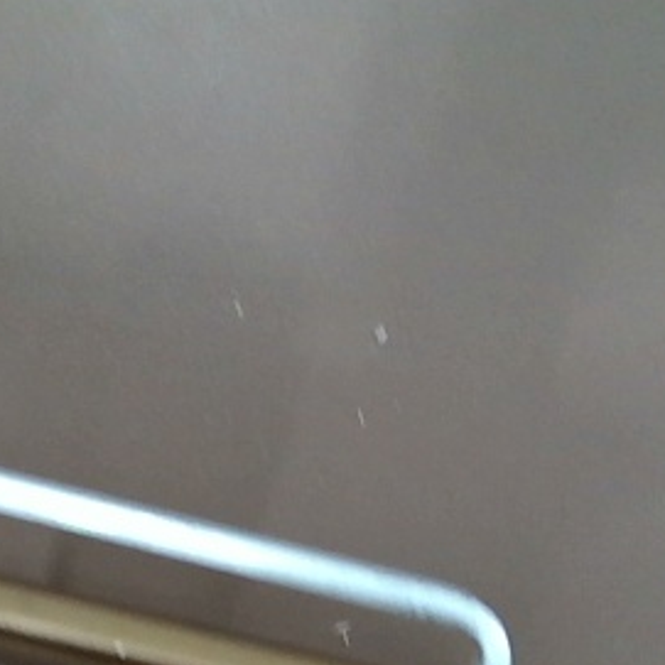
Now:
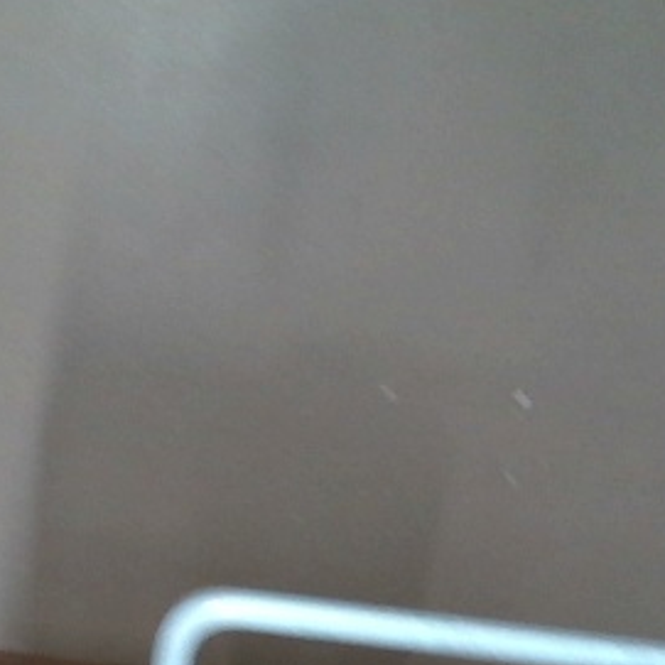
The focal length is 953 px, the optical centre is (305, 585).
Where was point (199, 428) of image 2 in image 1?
[33, 325]
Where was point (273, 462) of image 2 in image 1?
[108, 371]
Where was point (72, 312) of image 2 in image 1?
out of view
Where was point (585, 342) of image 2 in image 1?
[449, 283]
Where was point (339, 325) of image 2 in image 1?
[190, 232]
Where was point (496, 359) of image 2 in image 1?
[354, 289]
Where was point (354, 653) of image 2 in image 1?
[177, 586]
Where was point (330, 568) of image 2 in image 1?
[159, 491]
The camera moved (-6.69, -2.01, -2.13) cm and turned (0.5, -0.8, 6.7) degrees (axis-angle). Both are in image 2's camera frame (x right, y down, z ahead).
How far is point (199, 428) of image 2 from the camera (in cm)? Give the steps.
Match in image 1: (33, 325)
Lens distortion: small
With the camera's turn undone = (33, 325) rotated by (-0.5, 0.8, -6.7) degrees = (20, 367)
Disparity in x = 20 - 199 = -179 px
Pixels from centre = 20 - 305 = -285 px
Depth = (focal length * move right - pixels from centre * move ahead) / disparity = (953 * (-6.69) - (-285) * (-2.13)) / (-179) = (-6375.57 - 607.05) / (-179) = -6982.62 / (-179) = 39.0 cm
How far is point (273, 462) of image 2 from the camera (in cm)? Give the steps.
Match in image 1: (108, 371)
Lens distortion: small
With the camera's turn undone = (108, 371) rotated by (-0.5, 0.8, -6.7) degrees = (99, 404)
Disparity in x = 99 - 273 = -174 px
Pixels from centre = 99 - 305 = -206 px
Depth = (focal length * move right - pixels from centre * move ahead) / disparity = (953 * (-6.69) - (-206) * (-2.13)) / (-174) = (-6375.57 - 438.78) / (-174) = -6814.35 / (-174) = 39.2 cm
